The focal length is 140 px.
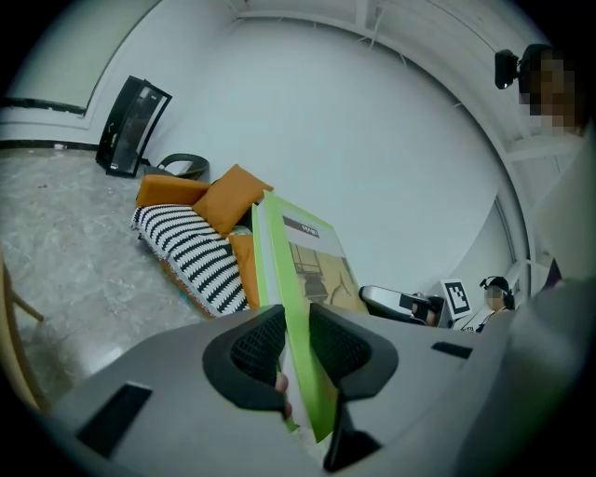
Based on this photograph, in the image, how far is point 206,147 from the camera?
1.20 metres

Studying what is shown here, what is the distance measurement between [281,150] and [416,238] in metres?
1.37

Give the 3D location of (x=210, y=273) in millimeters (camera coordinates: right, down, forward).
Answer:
(-438, 195, 647)

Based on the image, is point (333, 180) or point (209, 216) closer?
point (209, 216)

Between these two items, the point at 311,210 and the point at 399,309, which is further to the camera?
the point at 311,210

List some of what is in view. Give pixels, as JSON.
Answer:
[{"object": "book", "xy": [303, 279]}]

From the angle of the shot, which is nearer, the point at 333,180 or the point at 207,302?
the point at 207,302

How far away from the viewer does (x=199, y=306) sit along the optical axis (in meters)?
0.57

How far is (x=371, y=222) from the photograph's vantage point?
1.05 metres

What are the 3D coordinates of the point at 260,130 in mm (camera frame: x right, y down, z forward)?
(-325, -945, 1081)

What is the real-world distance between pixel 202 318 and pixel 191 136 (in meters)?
1.86

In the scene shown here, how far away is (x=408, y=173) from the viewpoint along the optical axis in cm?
92.2

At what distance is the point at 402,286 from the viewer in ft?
3.55

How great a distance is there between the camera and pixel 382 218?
102.5 cm

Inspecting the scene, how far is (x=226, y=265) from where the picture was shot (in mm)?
749

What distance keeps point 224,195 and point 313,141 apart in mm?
820

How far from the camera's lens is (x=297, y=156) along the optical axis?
1.07 meters

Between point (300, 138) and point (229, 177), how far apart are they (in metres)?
0.66
